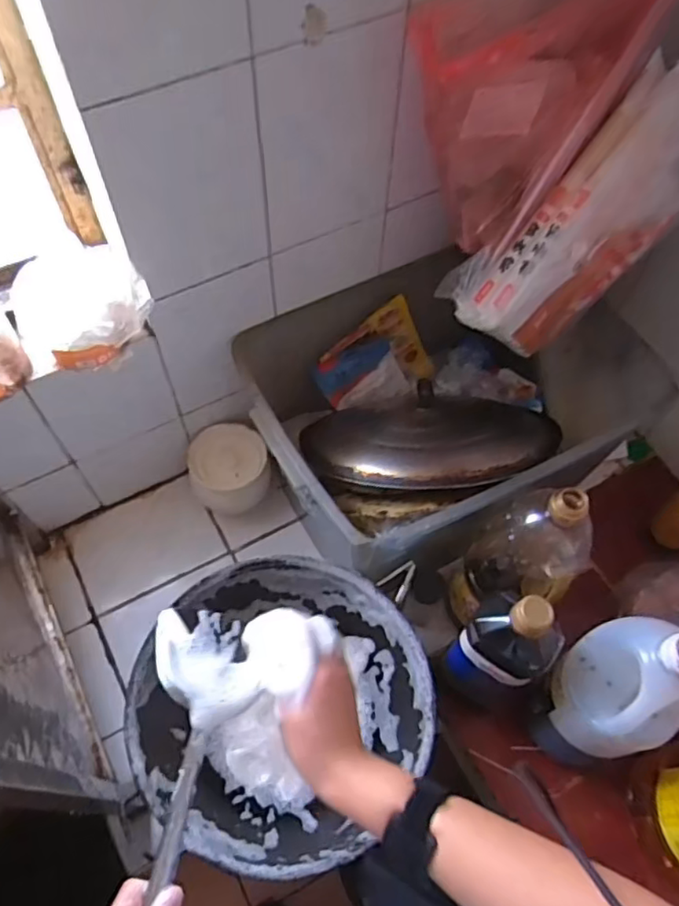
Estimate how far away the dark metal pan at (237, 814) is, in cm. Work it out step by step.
Opposite edges: (279, 556), (279, 881)
Physical size ≈ 37.0 cm
Size in pixels = 881 - 556 = 325 px
Focal length ≈ 620 px
Depth = focal length * physical size / size in pixels = 620 * 37.0 / 325 = 70.6 cm
